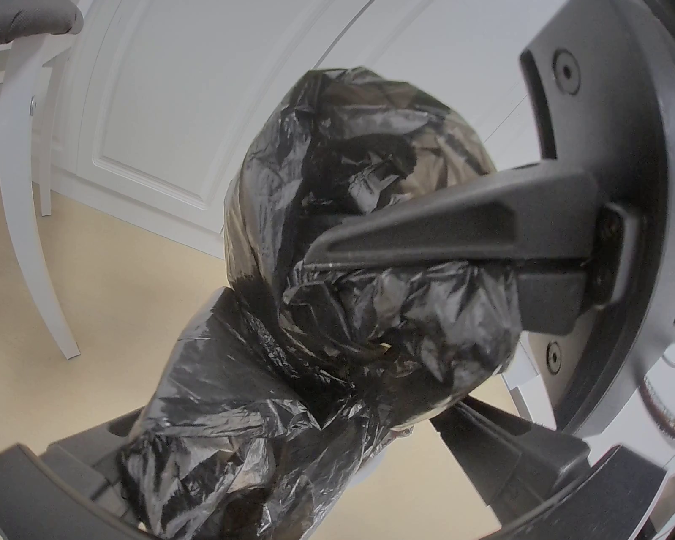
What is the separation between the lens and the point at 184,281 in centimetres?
42.5

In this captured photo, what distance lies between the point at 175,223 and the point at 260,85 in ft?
1.21

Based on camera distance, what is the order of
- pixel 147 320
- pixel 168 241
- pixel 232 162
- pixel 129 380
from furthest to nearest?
1. pixel 168 241
2. pixel 232 162
3. pixel 147 320
4. pixel 129 380

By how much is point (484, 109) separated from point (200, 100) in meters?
0.60

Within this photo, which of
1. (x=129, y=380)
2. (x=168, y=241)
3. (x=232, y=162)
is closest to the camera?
(x=129, y=380)

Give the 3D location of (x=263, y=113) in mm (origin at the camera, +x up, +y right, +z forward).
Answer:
(290, -130, 338)

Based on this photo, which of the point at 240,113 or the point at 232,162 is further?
the point at 232,162

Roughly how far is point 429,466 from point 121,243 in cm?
103.1

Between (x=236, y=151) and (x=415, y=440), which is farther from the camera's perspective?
(x=415, y=440)

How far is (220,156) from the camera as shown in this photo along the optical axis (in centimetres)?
37.2

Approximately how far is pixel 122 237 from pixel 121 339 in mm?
266

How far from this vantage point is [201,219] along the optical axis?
17.92 inches

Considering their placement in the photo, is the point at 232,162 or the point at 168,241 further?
the point at 168,241

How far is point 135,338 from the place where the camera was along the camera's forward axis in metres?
0.28

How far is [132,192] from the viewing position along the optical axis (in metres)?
0.36

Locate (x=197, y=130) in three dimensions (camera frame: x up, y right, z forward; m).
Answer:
(0.269, -0.260, 0.323)

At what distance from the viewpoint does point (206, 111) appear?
0.31 meters

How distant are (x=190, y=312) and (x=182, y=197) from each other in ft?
0.85

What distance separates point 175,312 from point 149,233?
9.46 inches

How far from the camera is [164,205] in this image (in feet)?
1.32

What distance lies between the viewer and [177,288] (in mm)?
403

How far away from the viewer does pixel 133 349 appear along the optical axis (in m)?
0.27

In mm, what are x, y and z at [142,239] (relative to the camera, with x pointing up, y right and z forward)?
(79, -471, 409)
